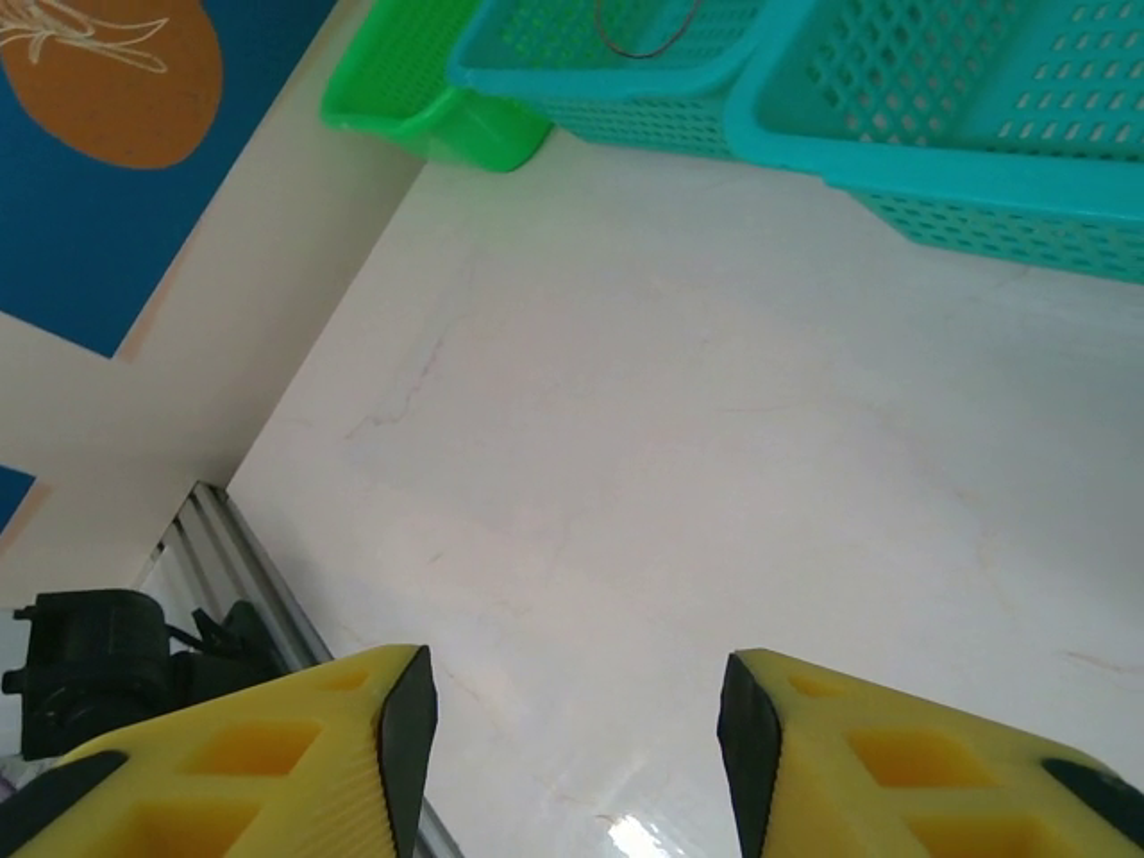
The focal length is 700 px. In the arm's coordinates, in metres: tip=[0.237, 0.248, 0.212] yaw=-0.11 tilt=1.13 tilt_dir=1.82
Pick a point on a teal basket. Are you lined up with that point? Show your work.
Teal basket: at (978, 120)
Spot straight below the gripper: (938, 782)
Error right in the picture ≈ 0.084 m
Error up in the picture ≈ 0.262 m
Picture right, in the arm's axes = (cos(yaw), sin(yaw)) = (cos(-0.11), sin(-0.11)) = (0.994, -0.110)
Picture up, in the arm's axes = (-sin(yaw), cos(yaw)) = (0.110, 0.994)
Move = error right × picture right + error up × picture up = 0.084 × (0.994, -0.110) + 0.262 × (0.110, 0.994) = (0.112, 0.251) m
New position = tip + move = (0.237, 0.248) + (0.112, 0.251) = (0.349, 0.499) m
Length of the move = √(0.112² + 0.251²) = 0.275 m
Lined up (within 0.02 m)? 0.275 ≥ 0.02, so no
